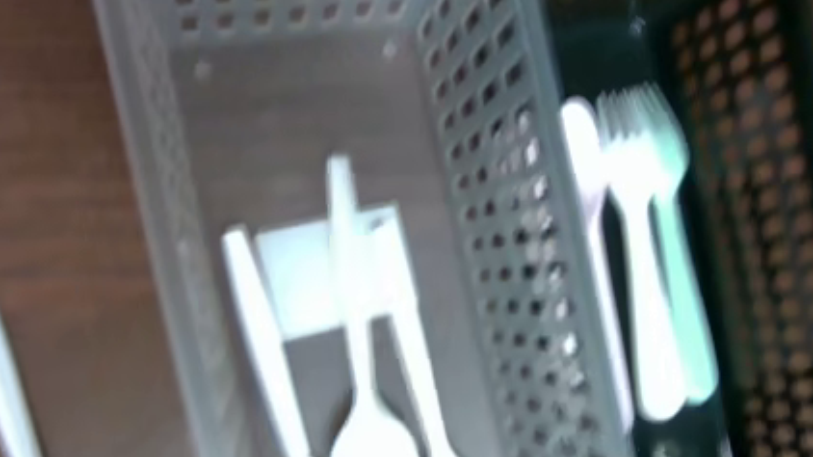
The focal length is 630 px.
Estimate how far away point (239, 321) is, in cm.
25.0
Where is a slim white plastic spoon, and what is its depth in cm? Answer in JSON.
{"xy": [288, 417], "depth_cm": 25.4}
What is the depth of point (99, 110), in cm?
23.9
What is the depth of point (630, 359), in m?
0.30
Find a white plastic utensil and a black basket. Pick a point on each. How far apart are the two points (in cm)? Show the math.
White plastic utensil: at (638, 178), depth ≈ 29.2 cm
Black basket: at (677, 2), depth ≈ 28.2 cm
Offset across the image ≈ 8.0 cm
Depth offset = 29.2 - 28.2 = 1.0 cm
Distance = sqrt(offset across the image^2 + depth offset^2) = sqrt(8.0^2 + 1.0^2) = 8.1 cm
